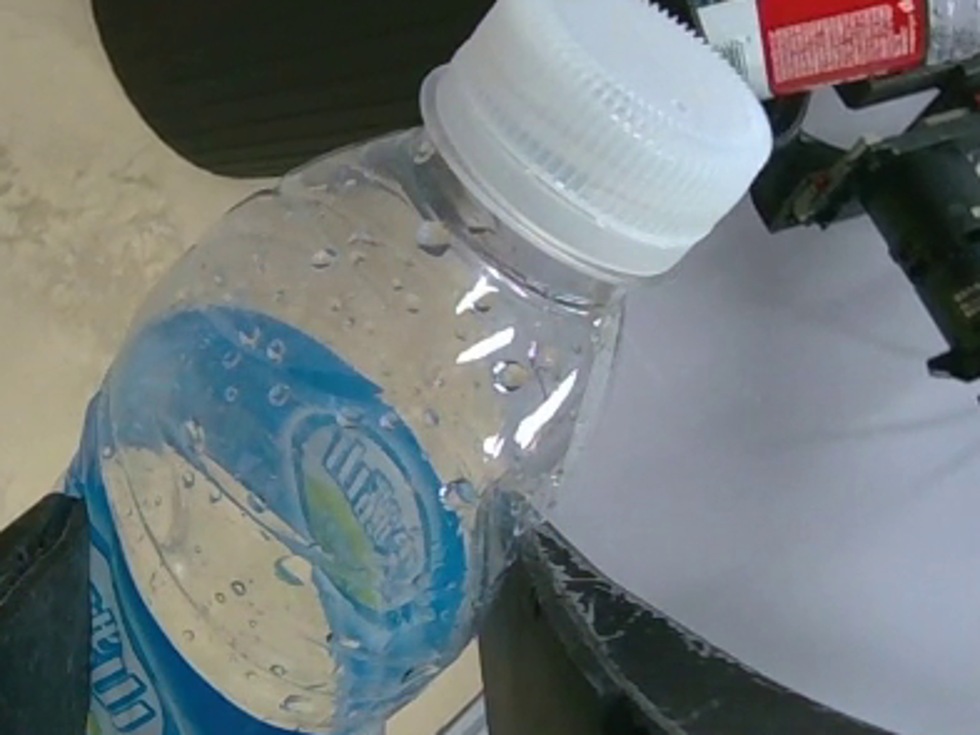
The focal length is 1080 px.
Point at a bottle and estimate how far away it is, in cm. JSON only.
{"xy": [357, 374], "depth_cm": 10.6}
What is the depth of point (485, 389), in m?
0.108
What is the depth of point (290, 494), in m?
0.108
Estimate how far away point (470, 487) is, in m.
0.109
